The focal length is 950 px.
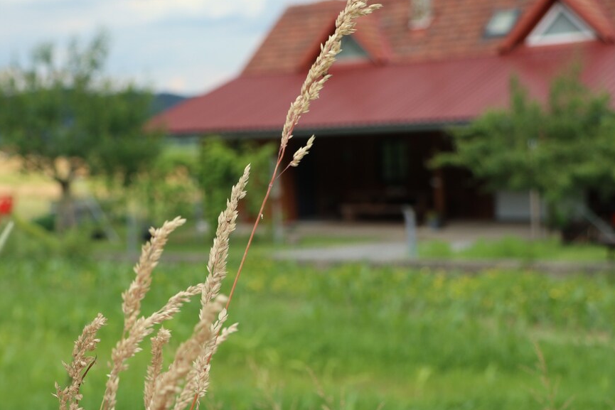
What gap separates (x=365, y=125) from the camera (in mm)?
20991

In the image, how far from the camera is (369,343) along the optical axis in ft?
25.8

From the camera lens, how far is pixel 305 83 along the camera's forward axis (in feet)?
4.10

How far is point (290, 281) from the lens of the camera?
1210cm

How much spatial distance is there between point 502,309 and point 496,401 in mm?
3798

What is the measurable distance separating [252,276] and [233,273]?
144 cm

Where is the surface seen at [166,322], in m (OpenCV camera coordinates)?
(-1.29, 1.08, 8.71)

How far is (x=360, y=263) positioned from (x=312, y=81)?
12468mm

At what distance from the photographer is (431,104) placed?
21195mm

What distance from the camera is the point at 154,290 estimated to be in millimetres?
10784

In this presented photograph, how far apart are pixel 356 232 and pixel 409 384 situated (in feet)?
49.0

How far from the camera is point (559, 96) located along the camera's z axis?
698 inches

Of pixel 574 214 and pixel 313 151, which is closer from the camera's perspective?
pixel 574 214

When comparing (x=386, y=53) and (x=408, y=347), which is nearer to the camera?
(x=408, y=347)

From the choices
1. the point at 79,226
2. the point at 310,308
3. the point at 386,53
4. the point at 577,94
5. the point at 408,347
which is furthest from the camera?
the point at 386,53

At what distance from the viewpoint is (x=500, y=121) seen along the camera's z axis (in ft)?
59.3

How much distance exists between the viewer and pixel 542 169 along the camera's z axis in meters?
17.5

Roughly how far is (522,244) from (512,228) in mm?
5753

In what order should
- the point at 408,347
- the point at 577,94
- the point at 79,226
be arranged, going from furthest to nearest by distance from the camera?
the point at 79,226 > the point at 577,94 > the point at 408,347

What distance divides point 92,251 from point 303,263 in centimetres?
342

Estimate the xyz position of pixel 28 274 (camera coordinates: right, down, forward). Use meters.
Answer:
(-3.72, 0.93, 12.57)

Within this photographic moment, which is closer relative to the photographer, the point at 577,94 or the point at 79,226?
the point at 577,94

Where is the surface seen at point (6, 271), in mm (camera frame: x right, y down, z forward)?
(-4138, 908, 12959)
